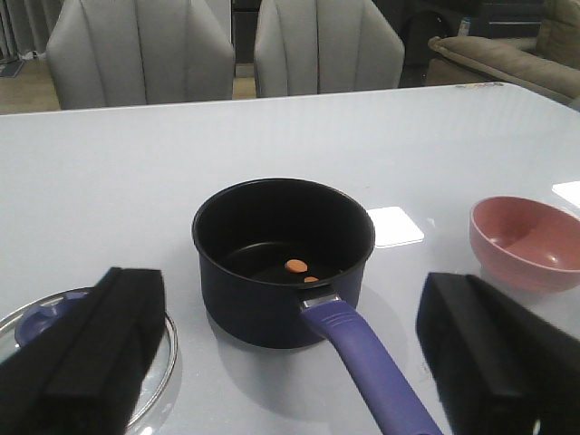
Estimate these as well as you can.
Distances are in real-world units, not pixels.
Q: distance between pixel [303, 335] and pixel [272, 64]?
1031 mm
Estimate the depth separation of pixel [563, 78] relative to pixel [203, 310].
1046 mm
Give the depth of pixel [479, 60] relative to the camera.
1690 mm
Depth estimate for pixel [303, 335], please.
392 mm
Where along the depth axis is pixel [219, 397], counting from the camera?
361 mm
